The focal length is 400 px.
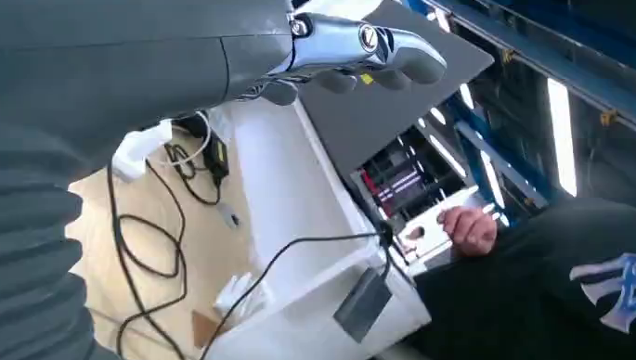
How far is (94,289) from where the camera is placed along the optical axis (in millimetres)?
457

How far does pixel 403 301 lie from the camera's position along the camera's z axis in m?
0.563

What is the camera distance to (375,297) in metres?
0.493

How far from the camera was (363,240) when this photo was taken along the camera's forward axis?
0.547 metres

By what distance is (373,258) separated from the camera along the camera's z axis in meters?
0.520
